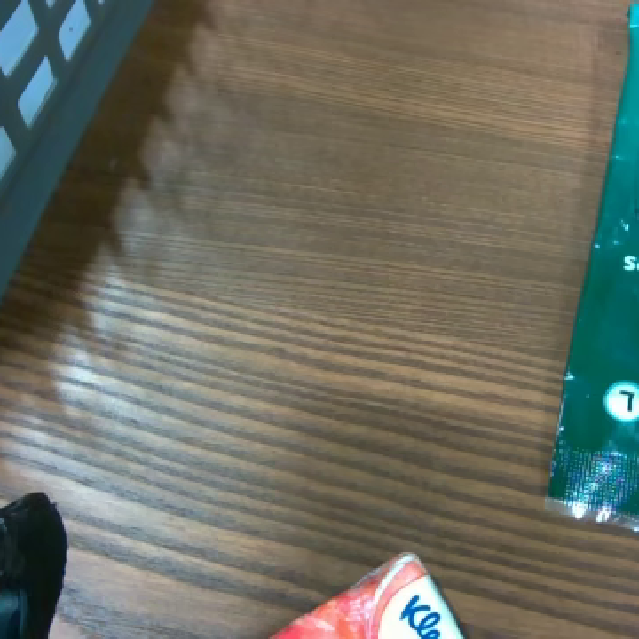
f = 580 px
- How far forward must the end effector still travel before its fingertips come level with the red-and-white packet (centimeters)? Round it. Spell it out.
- Five centimetres
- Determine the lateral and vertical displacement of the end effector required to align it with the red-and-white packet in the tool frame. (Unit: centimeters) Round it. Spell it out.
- Zero centimetres right / eight centimetres down
